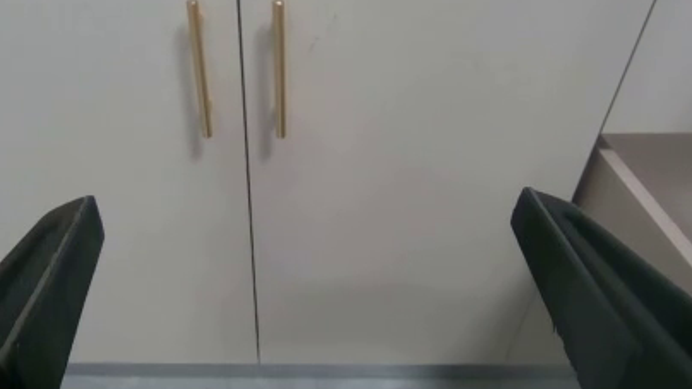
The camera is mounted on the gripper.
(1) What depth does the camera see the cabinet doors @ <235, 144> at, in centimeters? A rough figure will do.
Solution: 63 centimeters
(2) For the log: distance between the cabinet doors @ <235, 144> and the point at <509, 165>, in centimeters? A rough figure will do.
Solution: 32 centimeters
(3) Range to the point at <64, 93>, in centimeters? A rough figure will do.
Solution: 57 centimeters
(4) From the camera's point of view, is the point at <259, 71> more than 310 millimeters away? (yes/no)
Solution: yes
